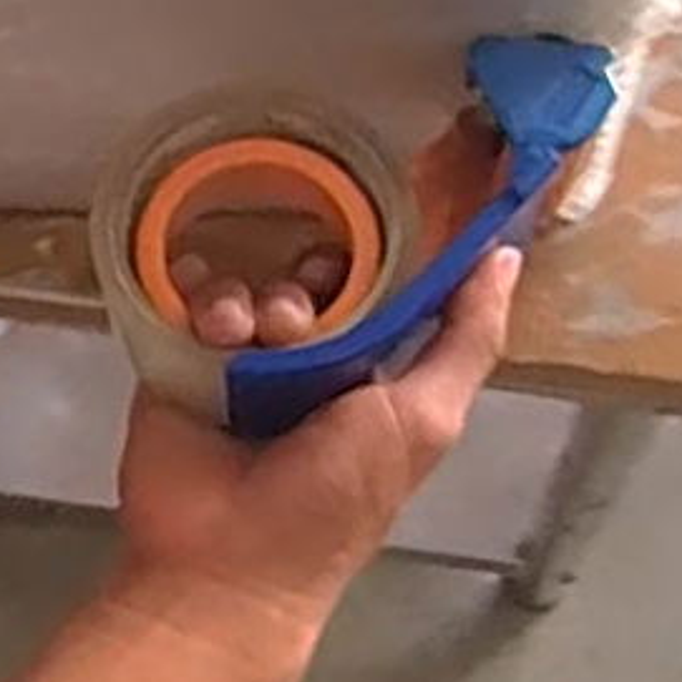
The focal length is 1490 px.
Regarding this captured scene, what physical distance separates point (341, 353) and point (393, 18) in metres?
0.102

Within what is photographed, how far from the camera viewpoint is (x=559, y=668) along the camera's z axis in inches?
52.84

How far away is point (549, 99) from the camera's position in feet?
1.449

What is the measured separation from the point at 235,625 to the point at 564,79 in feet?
0.615

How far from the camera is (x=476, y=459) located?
1186 mm

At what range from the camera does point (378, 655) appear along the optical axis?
52.76 inches

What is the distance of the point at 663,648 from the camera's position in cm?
134.9

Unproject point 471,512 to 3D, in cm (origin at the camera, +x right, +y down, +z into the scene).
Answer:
(10.6, 13.9, 120.0)

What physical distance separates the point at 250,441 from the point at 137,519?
0.040 metres

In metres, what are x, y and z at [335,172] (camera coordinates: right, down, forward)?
(-0.001, -0.050, 0.448)

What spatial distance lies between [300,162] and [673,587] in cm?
101.9

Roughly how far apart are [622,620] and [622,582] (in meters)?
0.036

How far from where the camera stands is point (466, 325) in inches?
17.38

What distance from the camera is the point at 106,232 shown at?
1.402 ft

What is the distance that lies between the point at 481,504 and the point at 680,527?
288mm

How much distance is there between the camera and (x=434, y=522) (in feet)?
3.938

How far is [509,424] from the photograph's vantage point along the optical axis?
3.856 ft

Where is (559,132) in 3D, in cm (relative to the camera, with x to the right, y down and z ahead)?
(6.5, -6.2, 43.9)
